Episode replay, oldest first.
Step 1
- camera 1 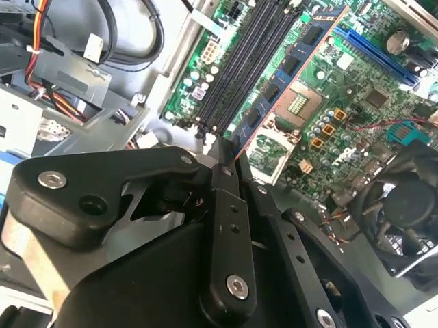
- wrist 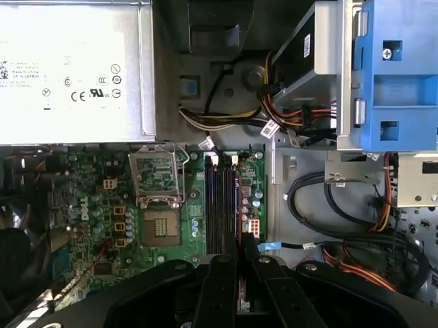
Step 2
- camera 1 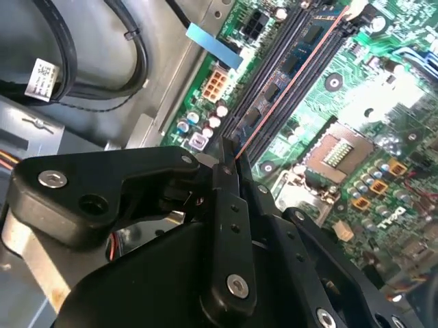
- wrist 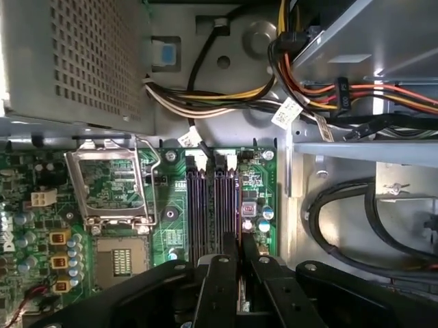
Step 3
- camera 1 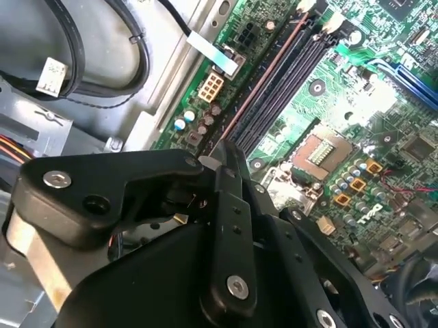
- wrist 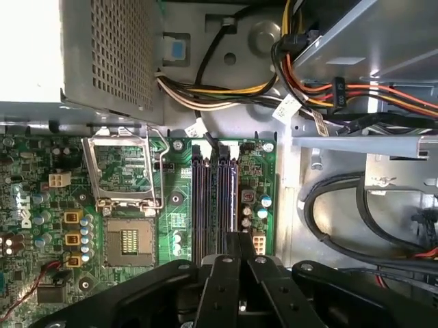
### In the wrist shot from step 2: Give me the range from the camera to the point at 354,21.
98 mm.

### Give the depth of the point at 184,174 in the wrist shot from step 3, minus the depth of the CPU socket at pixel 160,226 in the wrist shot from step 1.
-87 mm.

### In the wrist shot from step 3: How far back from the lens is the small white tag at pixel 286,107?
190 mm.

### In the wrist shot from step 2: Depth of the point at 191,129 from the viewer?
198 mm.

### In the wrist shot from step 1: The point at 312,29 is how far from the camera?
155 mm.

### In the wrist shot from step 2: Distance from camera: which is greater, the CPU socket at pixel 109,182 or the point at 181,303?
The CPU socket at pixel 109,182.

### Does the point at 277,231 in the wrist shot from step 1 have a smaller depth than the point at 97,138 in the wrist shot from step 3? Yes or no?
No.

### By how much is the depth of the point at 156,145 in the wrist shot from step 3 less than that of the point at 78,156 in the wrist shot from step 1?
84 mm.

